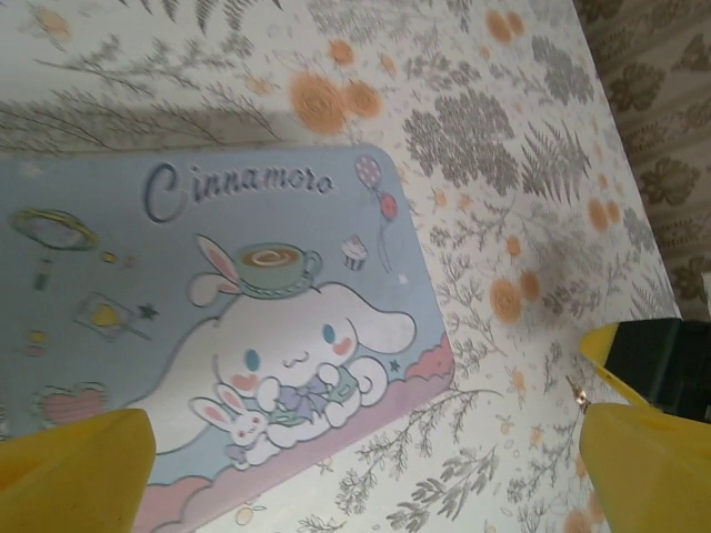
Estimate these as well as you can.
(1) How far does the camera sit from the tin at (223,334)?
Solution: about 15.7 cm
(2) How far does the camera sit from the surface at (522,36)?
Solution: about 49.3 cm
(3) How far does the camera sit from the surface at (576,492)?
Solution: about 36.7 cm
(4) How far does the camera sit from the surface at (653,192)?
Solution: about 60.6 cm
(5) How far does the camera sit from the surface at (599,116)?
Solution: about 56.2 cm
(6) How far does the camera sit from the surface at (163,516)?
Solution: about 13.4 cm
